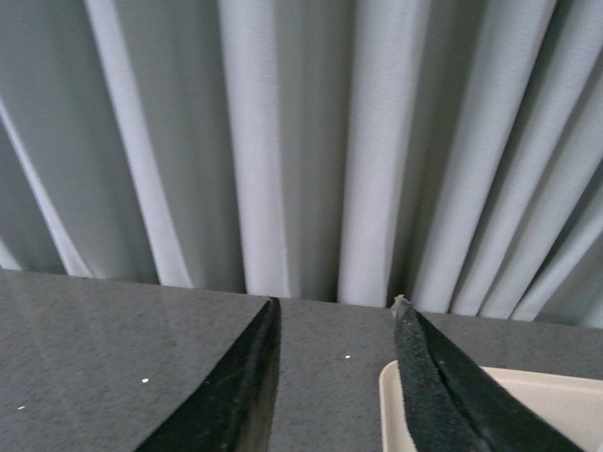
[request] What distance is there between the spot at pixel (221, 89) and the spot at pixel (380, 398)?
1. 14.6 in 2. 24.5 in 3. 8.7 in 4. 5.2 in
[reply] 1.
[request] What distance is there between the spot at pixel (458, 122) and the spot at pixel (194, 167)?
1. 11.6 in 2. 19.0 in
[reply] 1.
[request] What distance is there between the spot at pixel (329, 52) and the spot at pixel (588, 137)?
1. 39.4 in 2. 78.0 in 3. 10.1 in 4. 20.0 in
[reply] 3.
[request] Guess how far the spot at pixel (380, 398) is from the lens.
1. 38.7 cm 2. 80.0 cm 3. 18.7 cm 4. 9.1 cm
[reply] 1.
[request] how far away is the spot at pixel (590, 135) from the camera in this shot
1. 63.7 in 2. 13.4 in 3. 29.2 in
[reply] 2.
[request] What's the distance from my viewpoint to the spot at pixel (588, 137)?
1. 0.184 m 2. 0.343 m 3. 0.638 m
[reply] 2.
